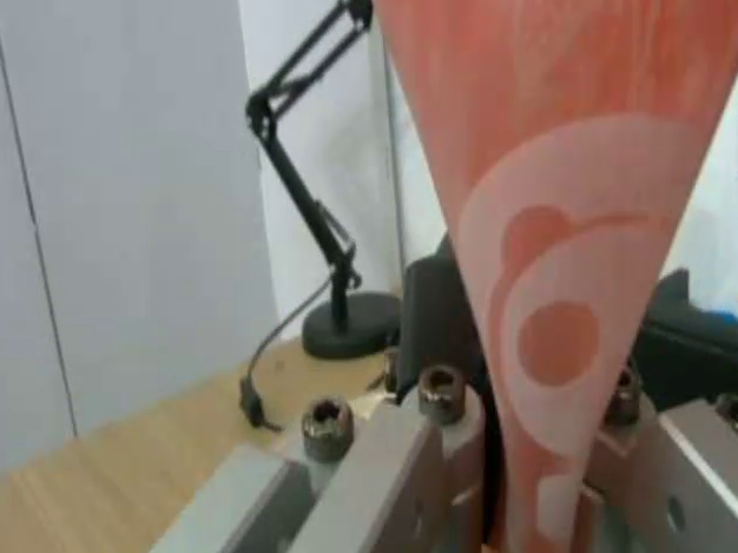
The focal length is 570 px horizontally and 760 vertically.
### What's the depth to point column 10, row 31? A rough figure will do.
Around 945 millimetres.

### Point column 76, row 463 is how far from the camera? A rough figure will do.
Around 620 millimetres.

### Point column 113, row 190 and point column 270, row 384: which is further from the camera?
Point column 113, row 190.

